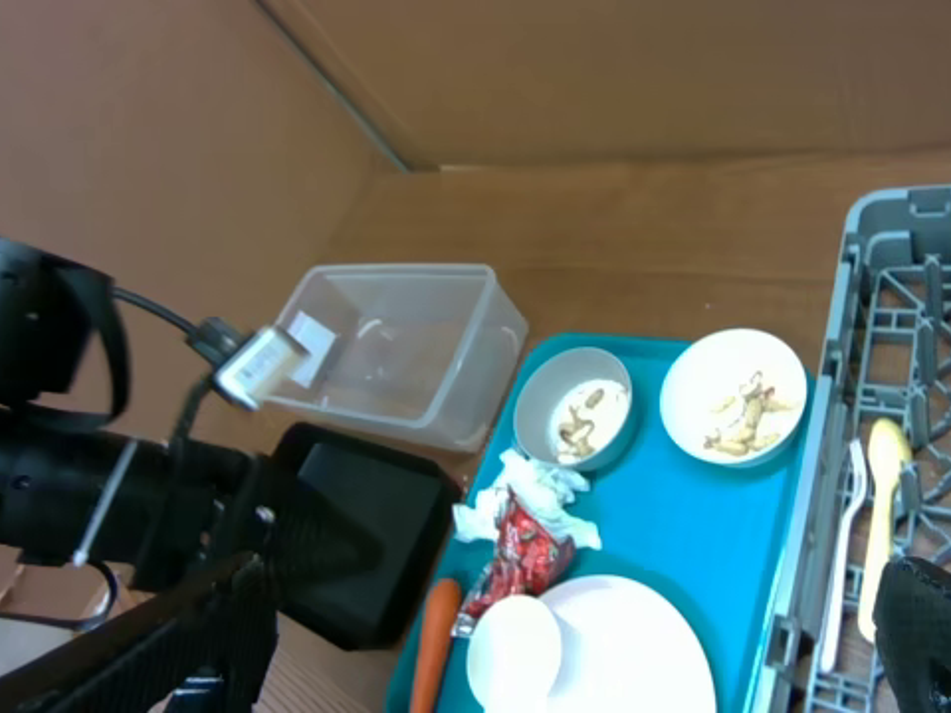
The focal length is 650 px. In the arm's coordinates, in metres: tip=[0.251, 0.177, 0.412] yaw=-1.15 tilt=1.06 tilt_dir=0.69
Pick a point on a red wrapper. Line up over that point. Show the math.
Red wrapper: at (533, 555)
Spot straight below the gripper: below the image
Error right in the image ≈ -0.216 m
Error up in the image ≈ 0.123 m
Image right, in the arm's axes = (cos(yaw), sin(yaw)) = (cos(-1.15), sin(-1.15)) = (0.408, -0.913)
Image up, in the arm's axes = (-sin(yaw), cos(yaw)) = (0.913, 0.408)
Move = error right * image right + error up * image up = -0.216 * (0.408, -0.913) + 0.123 * (0.913, 0.408) = (0.024, 0.247) m
Goal = tip + move = (0.251, 0.177) + (0.024, 0.247) = (0.275, 0.424) m
Distance to move = sqrt(0.024^2 + 0.247^2) = 0.248 m
Lined up before the move (within 0.02 m)? 0.248 >= 0.02, so no
